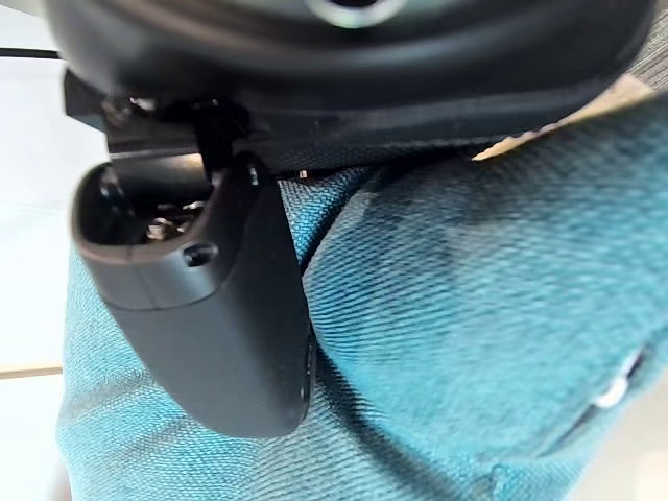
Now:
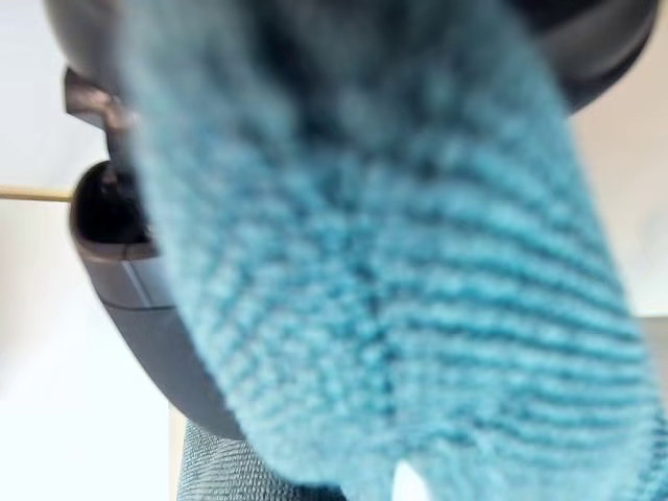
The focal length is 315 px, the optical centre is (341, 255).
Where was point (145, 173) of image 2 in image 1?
moved
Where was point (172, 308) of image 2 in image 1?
moved
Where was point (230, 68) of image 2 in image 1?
out of view
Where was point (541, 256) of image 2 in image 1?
moved
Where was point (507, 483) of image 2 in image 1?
out of view
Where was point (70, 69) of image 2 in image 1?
on the gripper
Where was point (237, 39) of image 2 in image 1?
out of view
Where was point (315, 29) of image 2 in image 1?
out of view
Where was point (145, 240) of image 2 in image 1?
on the gripper
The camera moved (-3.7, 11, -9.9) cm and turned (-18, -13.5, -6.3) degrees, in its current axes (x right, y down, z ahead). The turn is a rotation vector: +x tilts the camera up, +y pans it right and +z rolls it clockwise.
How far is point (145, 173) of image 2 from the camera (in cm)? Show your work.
Same point in image 1: it moved, so can't triangulate
Estimated depth ≈ 5.3 cm
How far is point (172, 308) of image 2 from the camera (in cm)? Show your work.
Same point in image 1: it moved, so can't triangulate
Estimated depth ≈ 5.7 cm
